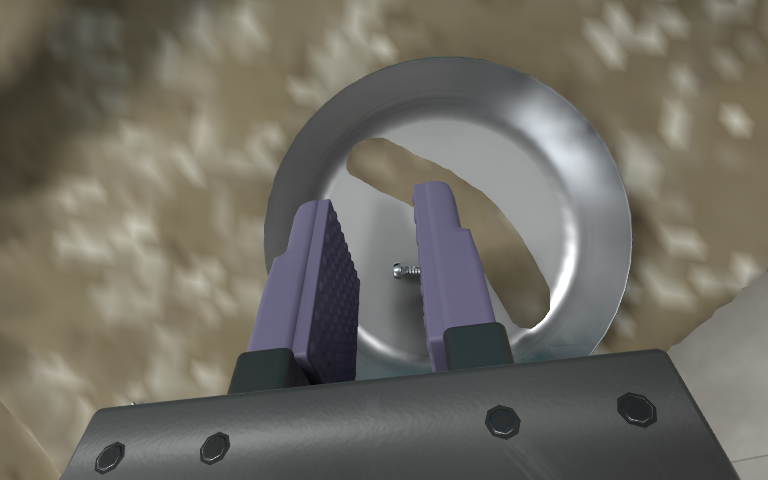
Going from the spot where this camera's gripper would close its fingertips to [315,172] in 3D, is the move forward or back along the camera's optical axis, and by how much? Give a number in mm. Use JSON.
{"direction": "forward", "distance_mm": 44}

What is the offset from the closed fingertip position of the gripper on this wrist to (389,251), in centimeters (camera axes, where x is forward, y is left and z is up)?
(4.8, -0.2, -0.5)

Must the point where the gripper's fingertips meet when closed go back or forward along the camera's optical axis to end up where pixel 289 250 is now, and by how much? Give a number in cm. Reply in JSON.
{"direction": "back", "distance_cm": 2.6}

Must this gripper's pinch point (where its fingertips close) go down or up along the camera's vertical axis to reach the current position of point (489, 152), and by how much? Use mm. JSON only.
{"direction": "up", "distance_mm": 36}

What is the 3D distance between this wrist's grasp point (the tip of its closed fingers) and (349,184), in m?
0.056

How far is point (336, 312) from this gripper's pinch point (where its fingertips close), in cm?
3.2

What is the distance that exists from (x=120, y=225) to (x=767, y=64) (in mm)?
278

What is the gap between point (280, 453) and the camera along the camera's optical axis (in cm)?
6.1

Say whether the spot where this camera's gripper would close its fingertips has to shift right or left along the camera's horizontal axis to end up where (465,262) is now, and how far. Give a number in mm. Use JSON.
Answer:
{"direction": "right", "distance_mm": 18}

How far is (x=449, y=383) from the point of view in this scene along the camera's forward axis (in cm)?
6.4

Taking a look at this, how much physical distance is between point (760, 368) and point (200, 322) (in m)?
1.103

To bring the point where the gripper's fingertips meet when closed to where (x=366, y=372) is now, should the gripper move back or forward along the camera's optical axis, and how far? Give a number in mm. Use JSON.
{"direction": "forward", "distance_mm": 40}

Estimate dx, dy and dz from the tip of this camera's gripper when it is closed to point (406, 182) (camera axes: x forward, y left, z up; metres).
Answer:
(0.043, -0.010, 0.024)

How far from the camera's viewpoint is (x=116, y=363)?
19.6 centimetres

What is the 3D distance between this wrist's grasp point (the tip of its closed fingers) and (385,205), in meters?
0.049

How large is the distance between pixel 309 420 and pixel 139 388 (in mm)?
170

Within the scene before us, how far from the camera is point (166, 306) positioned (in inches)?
7.64

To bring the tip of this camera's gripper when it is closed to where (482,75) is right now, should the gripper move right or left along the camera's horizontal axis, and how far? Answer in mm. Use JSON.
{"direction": "right", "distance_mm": 37}

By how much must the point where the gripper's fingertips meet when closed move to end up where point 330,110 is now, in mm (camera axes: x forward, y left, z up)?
(30, 21, 50)

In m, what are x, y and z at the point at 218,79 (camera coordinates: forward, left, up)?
(0.186, 0.074, 0.072)
